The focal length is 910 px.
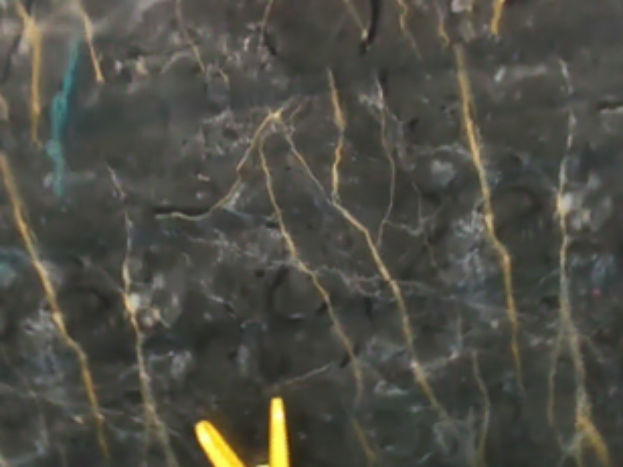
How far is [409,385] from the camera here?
316 millimetres

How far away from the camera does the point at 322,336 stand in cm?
30.8

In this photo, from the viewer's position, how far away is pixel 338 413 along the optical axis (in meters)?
0.317

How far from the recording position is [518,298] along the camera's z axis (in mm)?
311

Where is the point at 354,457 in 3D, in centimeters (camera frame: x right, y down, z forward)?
(1.5, 7.9, 32.2)

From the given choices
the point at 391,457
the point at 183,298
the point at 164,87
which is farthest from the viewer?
the point at 391,457

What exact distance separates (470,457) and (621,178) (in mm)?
110

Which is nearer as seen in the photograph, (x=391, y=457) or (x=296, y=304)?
(x=296, y=304)

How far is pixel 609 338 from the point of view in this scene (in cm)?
31.9

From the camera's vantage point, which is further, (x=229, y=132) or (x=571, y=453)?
(x=571, y=453)

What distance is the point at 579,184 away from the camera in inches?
11.82

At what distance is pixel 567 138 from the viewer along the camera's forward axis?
0.969 feet

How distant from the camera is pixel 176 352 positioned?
0.996 ft

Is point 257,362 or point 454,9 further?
point 257,362

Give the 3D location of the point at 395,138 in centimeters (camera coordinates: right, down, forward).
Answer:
(2.6, -3.0, 29.0)

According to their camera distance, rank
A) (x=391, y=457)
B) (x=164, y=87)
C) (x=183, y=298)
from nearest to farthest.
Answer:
(x=164, y=87) → (x=183, y=298) → (x=391, y=457)

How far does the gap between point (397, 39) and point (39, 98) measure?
11.0cm

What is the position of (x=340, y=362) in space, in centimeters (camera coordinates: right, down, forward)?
(1.0, 4.4, 31.1)

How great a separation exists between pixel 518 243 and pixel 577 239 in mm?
20

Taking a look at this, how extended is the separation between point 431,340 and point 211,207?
0.088 m

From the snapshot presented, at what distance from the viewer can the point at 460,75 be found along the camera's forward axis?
0.286 m

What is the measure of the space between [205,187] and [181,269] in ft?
0.095

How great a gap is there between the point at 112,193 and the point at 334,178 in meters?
0.071
